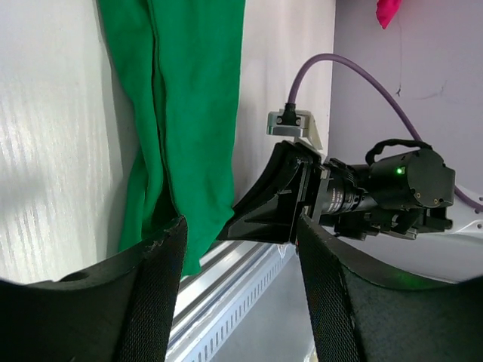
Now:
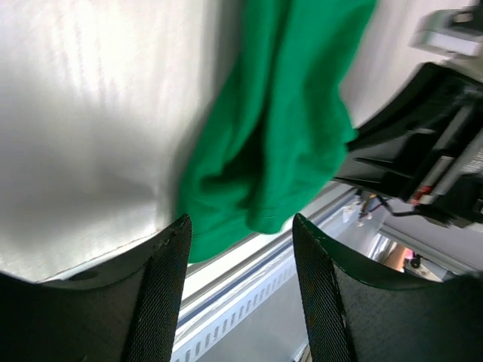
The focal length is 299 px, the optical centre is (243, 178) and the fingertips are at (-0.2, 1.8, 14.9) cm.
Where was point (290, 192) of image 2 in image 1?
[195, 241]
